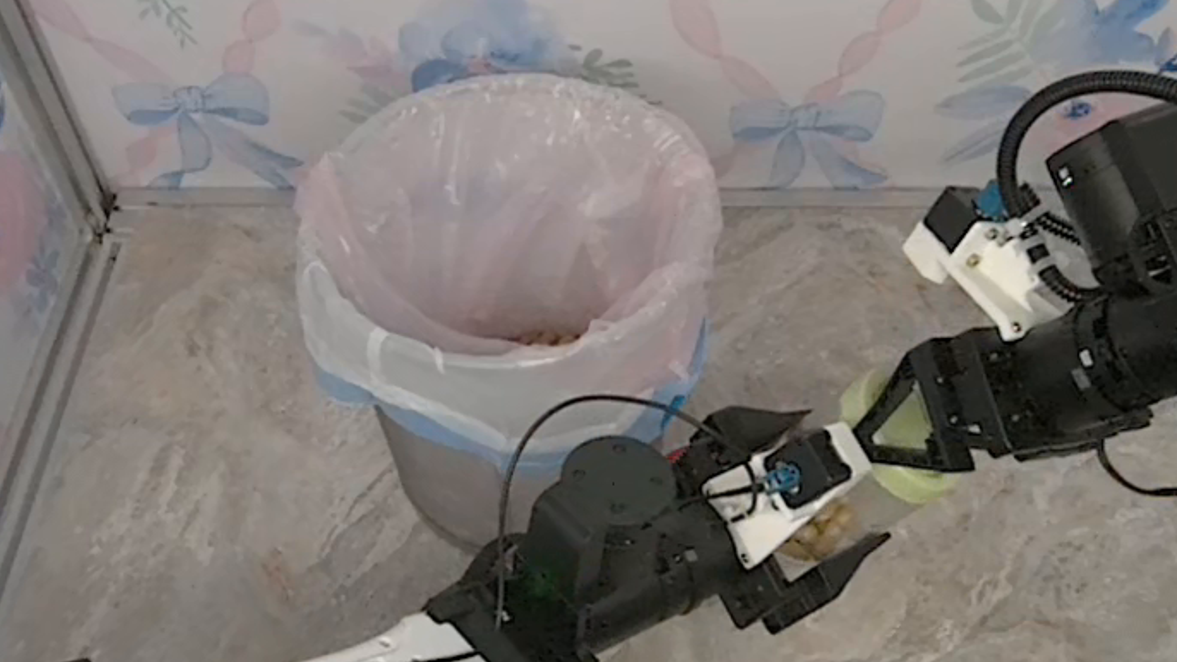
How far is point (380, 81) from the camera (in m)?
1.16
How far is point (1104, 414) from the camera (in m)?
0.62
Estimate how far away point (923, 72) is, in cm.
116.6
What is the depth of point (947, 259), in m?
0.68
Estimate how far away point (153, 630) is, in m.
0.96
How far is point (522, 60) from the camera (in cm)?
115.3
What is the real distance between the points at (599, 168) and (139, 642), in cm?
48.9
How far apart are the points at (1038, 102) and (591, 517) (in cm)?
29.2
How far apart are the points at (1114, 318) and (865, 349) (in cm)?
52.7
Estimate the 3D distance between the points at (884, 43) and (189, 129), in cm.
65.0
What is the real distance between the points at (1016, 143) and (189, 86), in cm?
81.5
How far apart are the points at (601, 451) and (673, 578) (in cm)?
9.4
